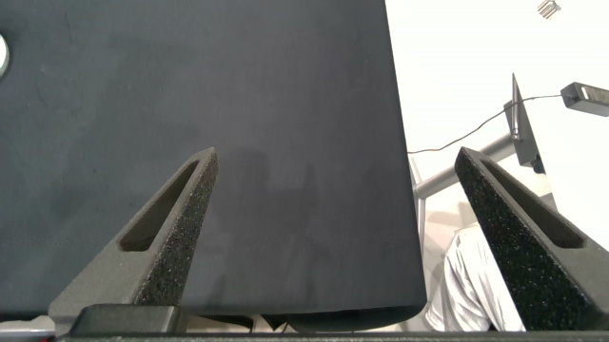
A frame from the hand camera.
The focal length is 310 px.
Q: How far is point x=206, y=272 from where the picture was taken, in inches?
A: 13.3 inches
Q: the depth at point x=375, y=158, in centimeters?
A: 45.6 centimeters
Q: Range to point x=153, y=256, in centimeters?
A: 7.4 centimeters
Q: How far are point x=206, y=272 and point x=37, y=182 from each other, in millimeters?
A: 205 millimeters
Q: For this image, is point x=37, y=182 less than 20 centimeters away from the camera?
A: No
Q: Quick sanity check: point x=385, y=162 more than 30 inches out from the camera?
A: No
